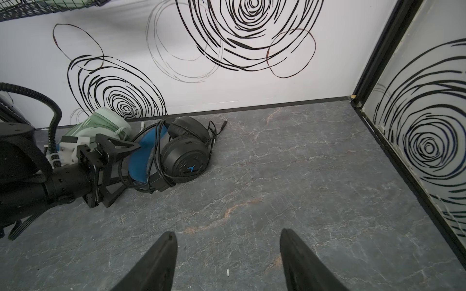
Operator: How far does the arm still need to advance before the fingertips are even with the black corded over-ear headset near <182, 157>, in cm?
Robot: 20.9 cm
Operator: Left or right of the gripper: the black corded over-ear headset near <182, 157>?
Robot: Left
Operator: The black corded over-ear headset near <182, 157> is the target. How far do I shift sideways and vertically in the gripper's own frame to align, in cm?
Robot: 8.3 cm to the left, then 7.3 cm down
